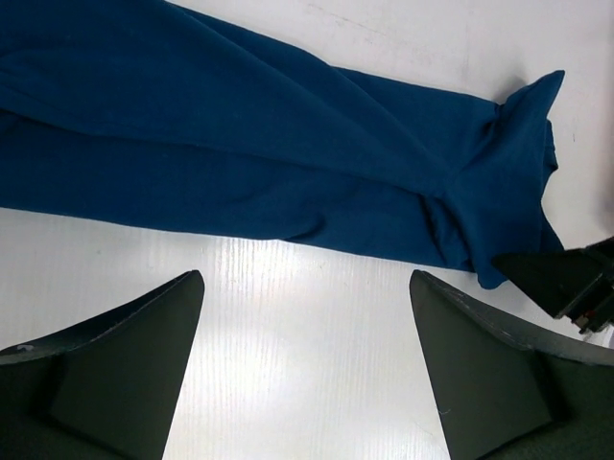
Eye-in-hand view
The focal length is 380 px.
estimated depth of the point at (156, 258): 26.8 cm
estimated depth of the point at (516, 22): 43.3 cm
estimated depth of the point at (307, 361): 32.3 cm
